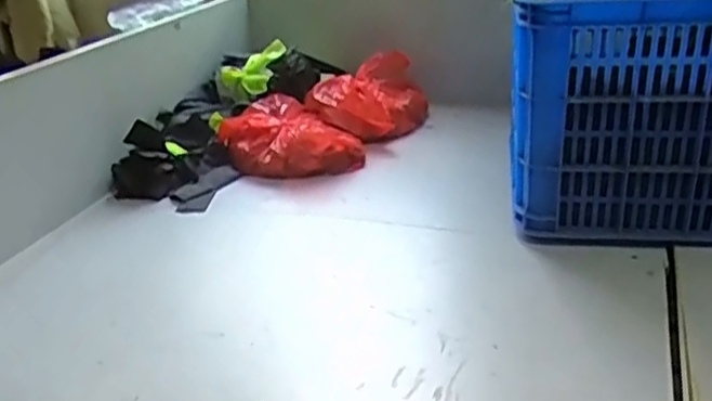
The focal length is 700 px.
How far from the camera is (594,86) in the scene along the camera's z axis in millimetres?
823

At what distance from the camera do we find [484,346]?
0.750m

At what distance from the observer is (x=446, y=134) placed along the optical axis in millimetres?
1270

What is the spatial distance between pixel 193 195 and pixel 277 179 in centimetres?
14.1

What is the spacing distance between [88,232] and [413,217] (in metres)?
0.500

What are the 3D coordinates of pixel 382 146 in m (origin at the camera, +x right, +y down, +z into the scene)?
(0.048, -0.098, 1.272)

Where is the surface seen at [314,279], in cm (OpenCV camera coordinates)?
(-5.4, 10.2, 90.7)

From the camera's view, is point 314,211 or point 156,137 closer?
point 314,211

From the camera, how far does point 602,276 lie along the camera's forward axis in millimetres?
862

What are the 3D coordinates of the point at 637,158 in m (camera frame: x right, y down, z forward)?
(0.350, -0.052, 0.867)

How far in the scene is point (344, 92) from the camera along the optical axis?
1312 mm

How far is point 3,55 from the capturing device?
5.980ft

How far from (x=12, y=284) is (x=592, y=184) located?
77.9 cm

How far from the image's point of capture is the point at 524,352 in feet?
2.405

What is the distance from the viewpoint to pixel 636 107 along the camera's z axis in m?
0.809

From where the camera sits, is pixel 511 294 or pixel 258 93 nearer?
pixel 511 294

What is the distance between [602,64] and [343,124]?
595 millimetres

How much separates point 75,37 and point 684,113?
1491 mm

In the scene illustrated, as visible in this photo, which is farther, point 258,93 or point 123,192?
point 258,93

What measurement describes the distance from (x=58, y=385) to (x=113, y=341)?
82 mm

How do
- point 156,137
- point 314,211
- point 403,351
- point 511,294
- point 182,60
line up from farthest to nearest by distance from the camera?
point 182,60, point 156,137, point 314,211, point 511,294, point 403,351

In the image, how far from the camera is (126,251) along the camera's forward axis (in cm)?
103.9

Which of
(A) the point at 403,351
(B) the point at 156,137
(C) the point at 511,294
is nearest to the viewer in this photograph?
(A) the point at 403,351
